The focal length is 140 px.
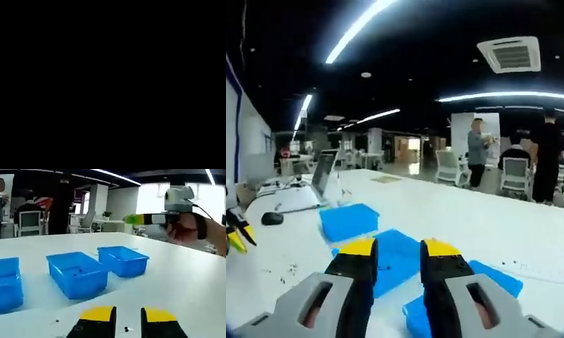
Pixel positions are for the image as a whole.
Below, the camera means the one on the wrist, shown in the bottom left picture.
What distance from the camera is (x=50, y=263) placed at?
338 mm

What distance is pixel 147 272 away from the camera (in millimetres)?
453

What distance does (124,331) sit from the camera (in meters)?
0.201

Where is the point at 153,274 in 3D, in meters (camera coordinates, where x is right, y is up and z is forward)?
(0.134, -0.072, 0.438)

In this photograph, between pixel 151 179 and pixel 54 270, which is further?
pixel 151 179

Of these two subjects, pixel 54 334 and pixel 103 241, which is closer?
pixel 54 334

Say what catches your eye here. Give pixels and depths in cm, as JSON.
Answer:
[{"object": "white bench", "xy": [185, 286], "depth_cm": 36.0}]

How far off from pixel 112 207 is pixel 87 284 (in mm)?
5494

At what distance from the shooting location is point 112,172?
4.088 m

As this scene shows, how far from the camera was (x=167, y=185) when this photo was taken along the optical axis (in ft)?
14.243

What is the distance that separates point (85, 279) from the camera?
0.284 meters

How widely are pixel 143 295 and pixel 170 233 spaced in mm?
170

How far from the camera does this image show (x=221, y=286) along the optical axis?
338 millimetres

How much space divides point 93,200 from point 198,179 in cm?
403.0

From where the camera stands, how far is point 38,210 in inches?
85.24

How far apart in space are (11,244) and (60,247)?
1.144 ft

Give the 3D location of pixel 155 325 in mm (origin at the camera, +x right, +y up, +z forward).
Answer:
(26, -47, 75)
